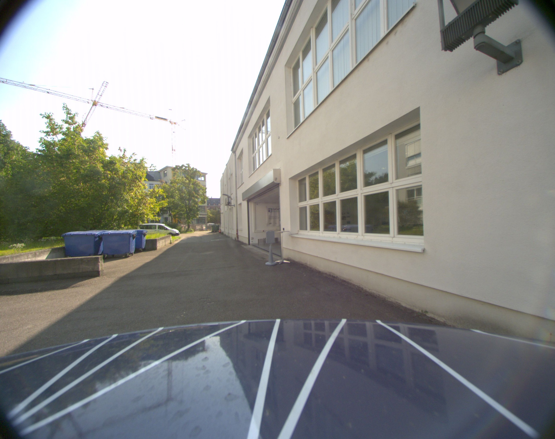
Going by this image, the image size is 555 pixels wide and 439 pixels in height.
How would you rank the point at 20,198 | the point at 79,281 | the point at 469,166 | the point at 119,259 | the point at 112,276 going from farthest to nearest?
the point at 20,198, the point at 119,259, the point at 112,276, the point at 79,281, the point at 469,166

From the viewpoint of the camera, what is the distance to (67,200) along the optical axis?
11.8 metres

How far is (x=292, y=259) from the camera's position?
7.23 metres

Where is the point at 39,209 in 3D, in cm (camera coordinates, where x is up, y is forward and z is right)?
(68, 1078, -1323)

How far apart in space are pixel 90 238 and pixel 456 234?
1271 cm

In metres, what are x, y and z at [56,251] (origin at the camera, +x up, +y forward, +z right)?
(-1.30, 8.58, -9.77)

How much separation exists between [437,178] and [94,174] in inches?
638

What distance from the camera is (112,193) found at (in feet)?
42.8

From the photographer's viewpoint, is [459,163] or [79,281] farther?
[79,281]

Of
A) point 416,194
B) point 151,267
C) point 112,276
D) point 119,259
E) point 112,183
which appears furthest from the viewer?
point 112,183

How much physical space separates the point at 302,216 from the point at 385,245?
3.94 metres

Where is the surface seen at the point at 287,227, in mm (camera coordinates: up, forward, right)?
(-222, 7581, 355)

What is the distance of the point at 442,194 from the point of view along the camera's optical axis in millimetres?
2575

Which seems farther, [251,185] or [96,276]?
[251,185]

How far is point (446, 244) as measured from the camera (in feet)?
8.35

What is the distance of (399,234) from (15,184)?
19299 mm

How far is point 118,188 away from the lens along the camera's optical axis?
1345cm

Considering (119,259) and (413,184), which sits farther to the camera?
(119,259)

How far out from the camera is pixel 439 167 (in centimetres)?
257

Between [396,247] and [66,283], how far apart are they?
809 centimetres

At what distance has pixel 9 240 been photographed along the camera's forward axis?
10.6 m

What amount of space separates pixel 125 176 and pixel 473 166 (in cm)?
1730

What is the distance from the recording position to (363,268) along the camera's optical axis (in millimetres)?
3898
